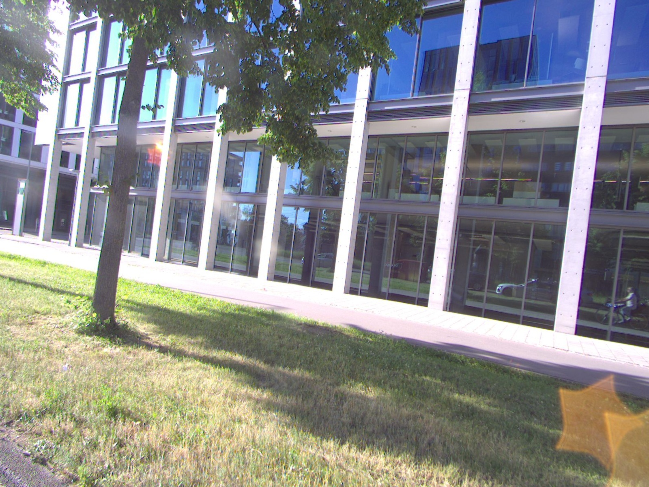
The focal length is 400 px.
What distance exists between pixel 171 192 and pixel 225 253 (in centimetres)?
1743

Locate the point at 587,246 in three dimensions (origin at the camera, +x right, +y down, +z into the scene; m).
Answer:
(7.57, 0.09, 11.76)

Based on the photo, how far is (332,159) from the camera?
6160 mm

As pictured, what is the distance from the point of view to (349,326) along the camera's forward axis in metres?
8.82

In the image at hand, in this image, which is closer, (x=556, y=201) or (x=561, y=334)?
(x=561, y=334)

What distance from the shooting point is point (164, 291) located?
35.0 ft

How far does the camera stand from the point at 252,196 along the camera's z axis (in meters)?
20.3

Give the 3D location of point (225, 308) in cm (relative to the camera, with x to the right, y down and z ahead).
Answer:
(-238, 151, 954)

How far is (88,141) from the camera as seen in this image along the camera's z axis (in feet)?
82.1

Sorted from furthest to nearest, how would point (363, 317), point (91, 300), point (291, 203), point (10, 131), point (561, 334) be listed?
1. point (10, 131)
2. point (291, 203)
3. point (561, 334)
4. point (363, 317)
5. point (91, 300)

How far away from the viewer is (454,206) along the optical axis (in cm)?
1364

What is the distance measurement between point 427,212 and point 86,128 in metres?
22.0

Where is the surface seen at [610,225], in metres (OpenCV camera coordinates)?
(9.08, -0.55, 13.00)

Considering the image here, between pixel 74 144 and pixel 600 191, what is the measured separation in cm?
3378

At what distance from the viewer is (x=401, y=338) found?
8427mm

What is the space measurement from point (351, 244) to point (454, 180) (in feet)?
14.4

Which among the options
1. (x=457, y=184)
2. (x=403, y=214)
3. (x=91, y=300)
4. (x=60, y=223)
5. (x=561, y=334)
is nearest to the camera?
(x=91, y=300)

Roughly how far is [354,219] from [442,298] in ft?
14.4

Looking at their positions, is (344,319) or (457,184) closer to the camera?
(344,319)

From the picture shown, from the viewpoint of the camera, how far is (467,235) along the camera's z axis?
16.7 meters

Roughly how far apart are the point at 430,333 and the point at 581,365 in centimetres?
295

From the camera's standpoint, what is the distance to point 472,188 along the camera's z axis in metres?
16.8
